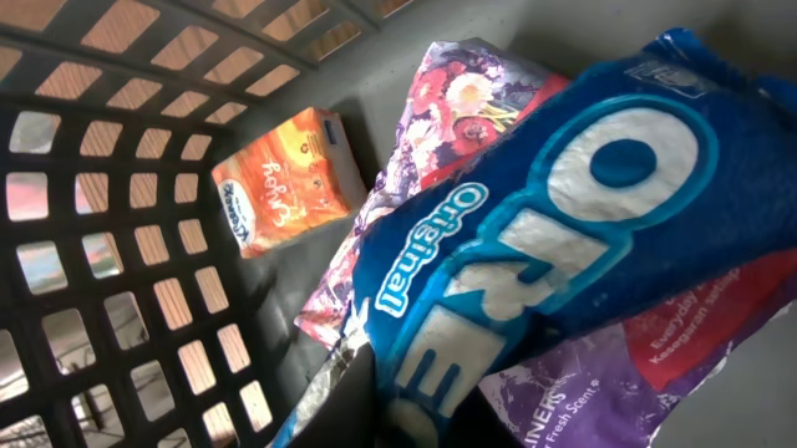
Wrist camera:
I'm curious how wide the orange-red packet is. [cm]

5.0

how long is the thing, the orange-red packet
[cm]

7.2

